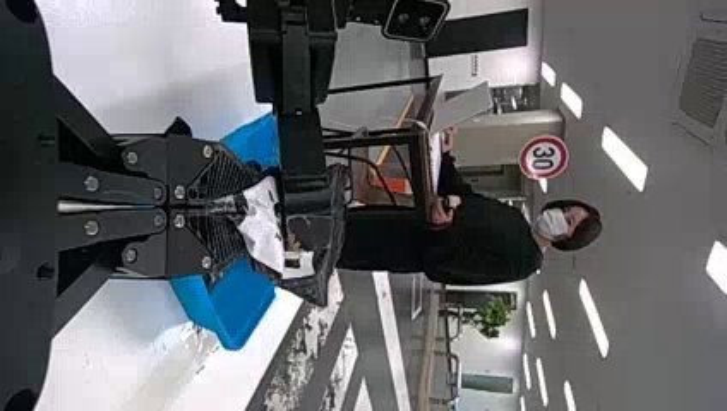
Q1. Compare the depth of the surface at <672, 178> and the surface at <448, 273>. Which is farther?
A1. the surface at <672, 178>

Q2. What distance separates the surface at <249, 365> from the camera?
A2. approx. 60.6 centimetres

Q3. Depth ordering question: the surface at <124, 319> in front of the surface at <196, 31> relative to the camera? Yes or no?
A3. yes

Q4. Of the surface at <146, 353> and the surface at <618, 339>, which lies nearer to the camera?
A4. the surface at <146, 353>

